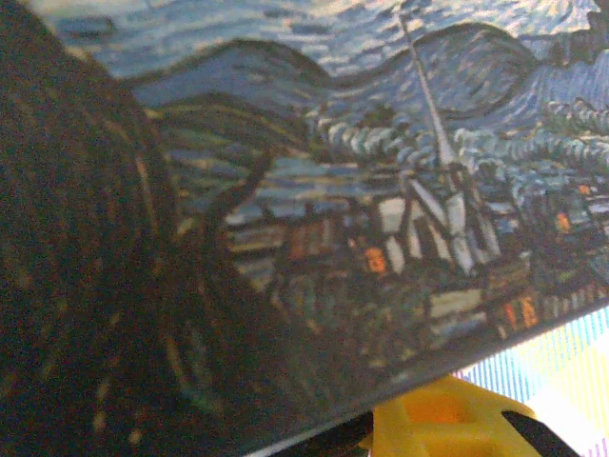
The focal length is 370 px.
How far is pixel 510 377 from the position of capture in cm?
61.7

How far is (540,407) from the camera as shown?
583 mm

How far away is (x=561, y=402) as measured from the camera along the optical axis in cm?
56.6

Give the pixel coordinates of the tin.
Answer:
(381, 190)

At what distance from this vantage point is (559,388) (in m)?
0.57

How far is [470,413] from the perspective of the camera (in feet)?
0.21

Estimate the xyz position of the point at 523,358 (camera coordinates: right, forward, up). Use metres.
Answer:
(0.370, 0.608, -0.211)

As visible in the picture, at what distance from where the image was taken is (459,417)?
66 millimetres

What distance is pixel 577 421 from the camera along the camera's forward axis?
0.55m

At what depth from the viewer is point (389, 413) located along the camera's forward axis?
0.06 m

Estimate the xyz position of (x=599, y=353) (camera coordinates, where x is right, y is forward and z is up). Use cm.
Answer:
(44.2, 54.5, -18.3)

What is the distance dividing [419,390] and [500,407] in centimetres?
1.4
